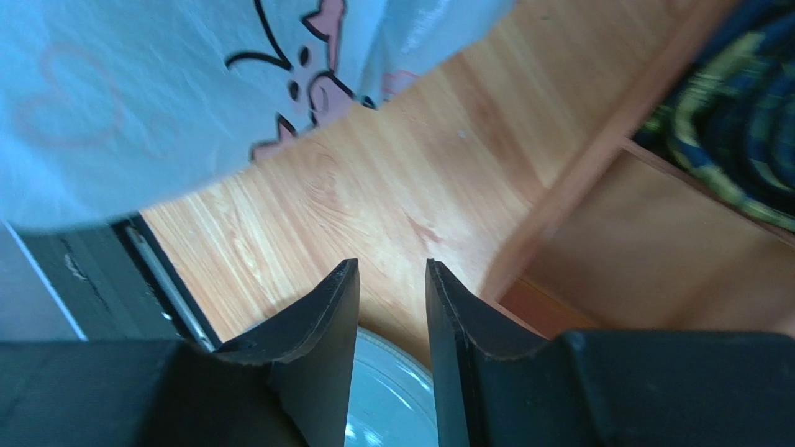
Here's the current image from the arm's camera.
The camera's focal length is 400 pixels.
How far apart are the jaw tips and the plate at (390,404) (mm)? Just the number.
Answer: 155
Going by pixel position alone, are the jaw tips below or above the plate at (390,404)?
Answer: above
